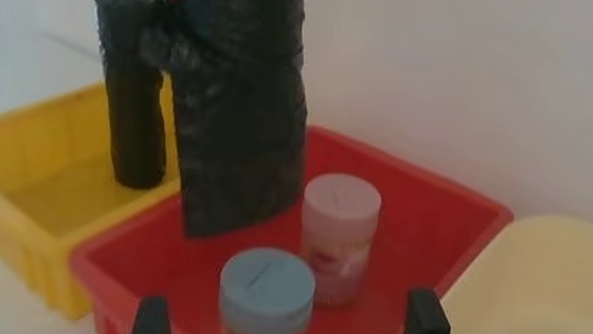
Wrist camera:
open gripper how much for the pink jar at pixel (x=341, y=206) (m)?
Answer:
0.044 metres
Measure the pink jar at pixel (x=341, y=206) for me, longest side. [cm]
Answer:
8.9 centimetres
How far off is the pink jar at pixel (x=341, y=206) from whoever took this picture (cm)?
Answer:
35.7 centimetres
